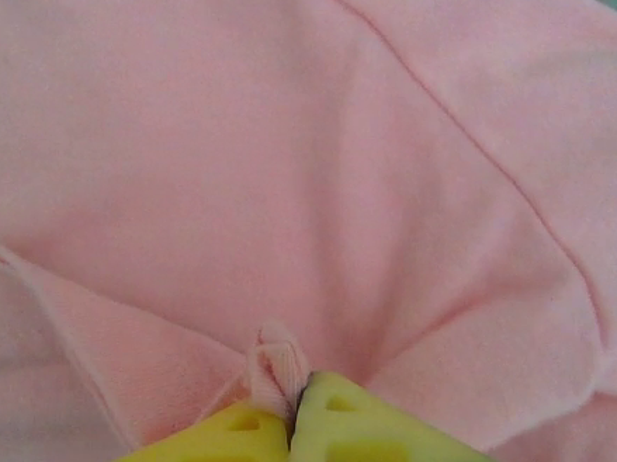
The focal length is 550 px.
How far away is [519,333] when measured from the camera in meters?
0.119

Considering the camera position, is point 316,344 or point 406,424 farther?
point 316,344

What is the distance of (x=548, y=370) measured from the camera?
0.118 meters

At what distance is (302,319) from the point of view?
0.123m

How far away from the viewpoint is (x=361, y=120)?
12.7 centimetres

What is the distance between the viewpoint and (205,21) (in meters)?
0.123

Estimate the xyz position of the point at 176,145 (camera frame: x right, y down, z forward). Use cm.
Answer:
(-2.9, -1.9, 12.1)

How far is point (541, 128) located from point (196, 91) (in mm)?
81

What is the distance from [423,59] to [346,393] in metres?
0.082

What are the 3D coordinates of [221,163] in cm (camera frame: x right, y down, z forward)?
(-1.9, -1.5, 12.2)

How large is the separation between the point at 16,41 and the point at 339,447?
0.358ft

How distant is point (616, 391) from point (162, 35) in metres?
0.130

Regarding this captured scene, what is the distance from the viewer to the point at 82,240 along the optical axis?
0.387 feet

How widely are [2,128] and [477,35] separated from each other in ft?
0.364

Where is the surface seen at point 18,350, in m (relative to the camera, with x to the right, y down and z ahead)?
(-0.061, 0.025, 0.114)

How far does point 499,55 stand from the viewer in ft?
0.431

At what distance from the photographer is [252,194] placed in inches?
4.83

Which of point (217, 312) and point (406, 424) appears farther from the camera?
point (217, 312)

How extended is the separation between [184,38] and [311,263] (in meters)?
0.058

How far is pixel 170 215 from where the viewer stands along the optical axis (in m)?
0.120

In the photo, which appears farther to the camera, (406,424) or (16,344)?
(16,344)
